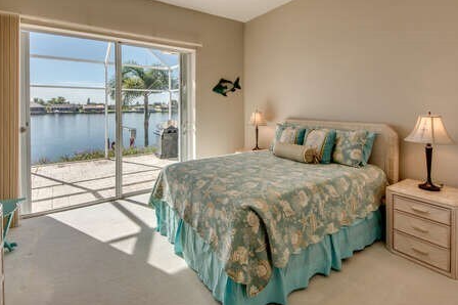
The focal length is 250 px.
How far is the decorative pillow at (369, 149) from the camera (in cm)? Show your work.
Opposite edges: (370, 131), (365, 164)
Real size ≈ 34.6 cm
Apparent size = √((370 − 365)² + (164 − 131)²) = 33 px
Distance = focal length × real size / apparent size = 250 × 34.6 / 33 = 262.1 cm
